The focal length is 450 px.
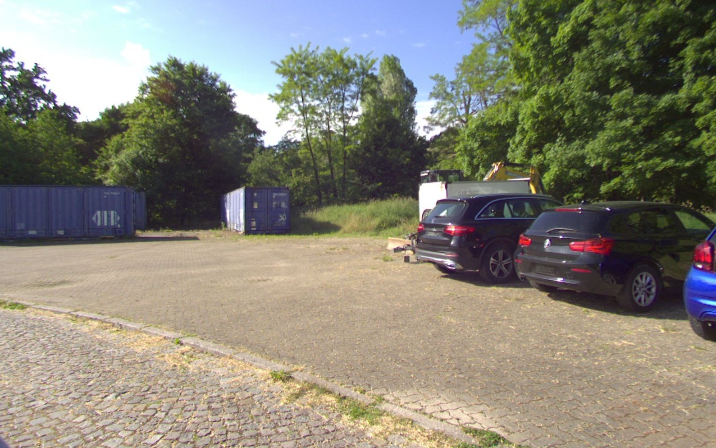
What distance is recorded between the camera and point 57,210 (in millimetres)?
20632

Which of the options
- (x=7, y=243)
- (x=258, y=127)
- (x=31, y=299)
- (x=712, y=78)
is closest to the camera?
(x=31, y=299)

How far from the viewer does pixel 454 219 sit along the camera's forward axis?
8.38 meters

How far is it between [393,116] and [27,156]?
36.3 m

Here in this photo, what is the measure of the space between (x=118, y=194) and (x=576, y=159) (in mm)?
21561

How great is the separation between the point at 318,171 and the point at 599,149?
23664 mm

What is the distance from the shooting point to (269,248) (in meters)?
16.4

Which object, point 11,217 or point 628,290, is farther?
point 11,217

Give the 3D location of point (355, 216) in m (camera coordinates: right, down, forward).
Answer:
(-0.17, -0.39, 24.06)

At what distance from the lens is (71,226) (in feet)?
68.6

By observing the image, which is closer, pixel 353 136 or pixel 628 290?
pixel 628 290

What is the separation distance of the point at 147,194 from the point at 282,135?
1235 centimetres

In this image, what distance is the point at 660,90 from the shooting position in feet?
66.3

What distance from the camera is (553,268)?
6636mm

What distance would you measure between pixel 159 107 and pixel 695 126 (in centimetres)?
3522

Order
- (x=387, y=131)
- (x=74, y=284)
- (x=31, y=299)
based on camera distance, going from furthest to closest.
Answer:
(x=387, y=131)
(x=74, y=284)
(x=31, y=299)

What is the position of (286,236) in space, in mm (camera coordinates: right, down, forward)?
(-3494, 599, 21717)

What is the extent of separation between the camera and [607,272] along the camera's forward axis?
576 cm

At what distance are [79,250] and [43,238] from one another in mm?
6440

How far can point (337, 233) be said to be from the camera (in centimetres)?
2239

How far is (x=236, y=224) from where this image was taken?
88.4 feet

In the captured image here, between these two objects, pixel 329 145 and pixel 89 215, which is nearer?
pixel 89 215

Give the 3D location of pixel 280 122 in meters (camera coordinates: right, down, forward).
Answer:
(-7.18, -9.08, 40.90)
